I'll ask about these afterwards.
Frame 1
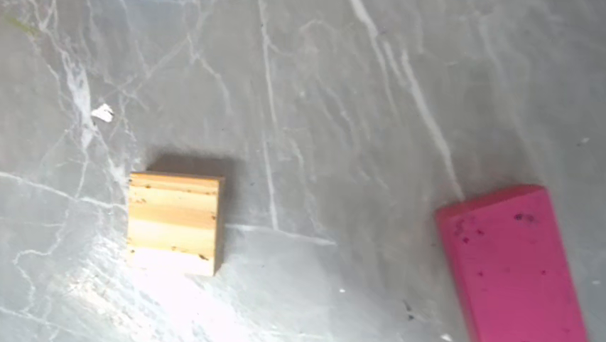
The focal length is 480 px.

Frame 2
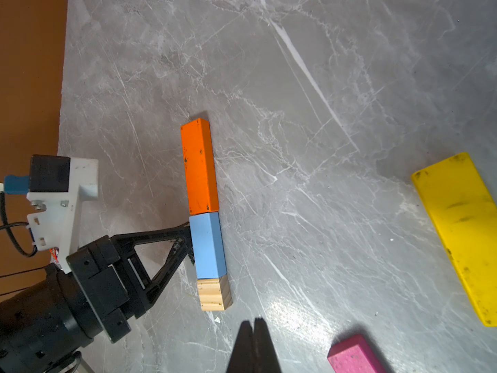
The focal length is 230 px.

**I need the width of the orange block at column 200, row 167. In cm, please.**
3.2 centimeters

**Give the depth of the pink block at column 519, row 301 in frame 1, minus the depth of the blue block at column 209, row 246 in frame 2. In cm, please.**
-9.0 centimeters

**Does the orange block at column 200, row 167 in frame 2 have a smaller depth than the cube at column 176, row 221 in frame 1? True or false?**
false

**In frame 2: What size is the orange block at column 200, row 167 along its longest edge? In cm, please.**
8.7 centimeters

